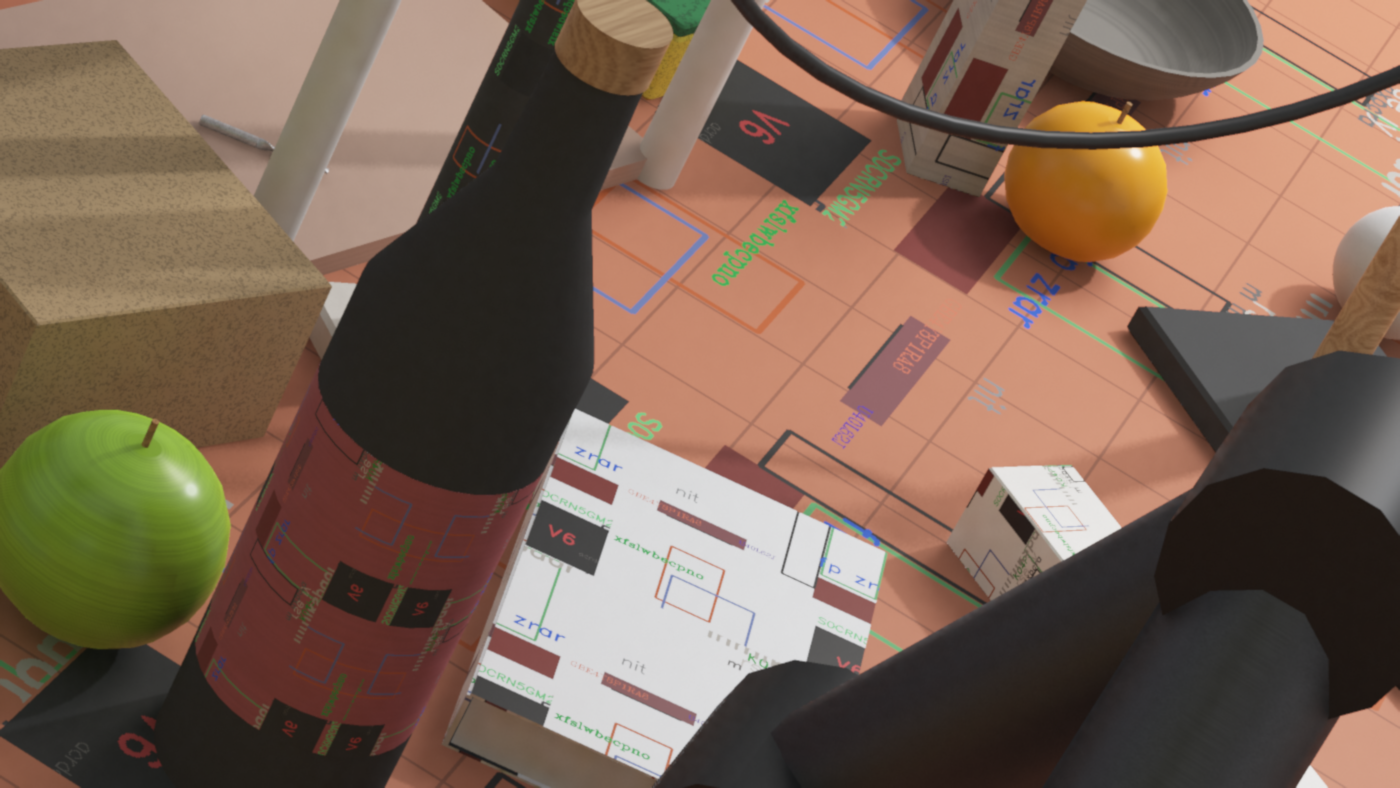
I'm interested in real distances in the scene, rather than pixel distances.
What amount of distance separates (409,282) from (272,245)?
23.9 centimetres

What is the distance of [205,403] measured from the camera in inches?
61.92

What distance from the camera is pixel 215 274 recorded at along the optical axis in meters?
1.55

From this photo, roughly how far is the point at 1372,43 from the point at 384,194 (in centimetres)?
68.5

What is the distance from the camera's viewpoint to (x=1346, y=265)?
6.523 ft

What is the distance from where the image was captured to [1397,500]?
123.7cm

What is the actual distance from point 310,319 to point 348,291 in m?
0.10

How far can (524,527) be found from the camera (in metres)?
1.61

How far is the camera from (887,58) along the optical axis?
202.9cm

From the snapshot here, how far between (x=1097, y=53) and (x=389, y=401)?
74.8cm

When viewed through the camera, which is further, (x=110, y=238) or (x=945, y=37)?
(x=945, y=37)

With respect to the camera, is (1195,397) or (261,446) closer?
(261,446)

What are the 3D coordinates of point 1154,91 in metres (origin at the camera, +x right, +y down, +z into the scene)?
(0.205, -0.136, 2.054)

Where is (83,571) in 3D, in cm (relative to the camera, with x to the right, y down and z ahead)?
(-19.4, 5.6, 143.4)

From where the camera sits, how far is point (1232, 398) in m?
1.88

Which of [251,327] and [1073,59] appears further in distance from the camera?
[1073,59]

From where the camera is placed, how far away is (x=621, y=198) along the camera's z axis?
1.84 meters

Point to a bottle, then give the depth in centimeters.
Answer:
(414, 449), 135.4 centimeters
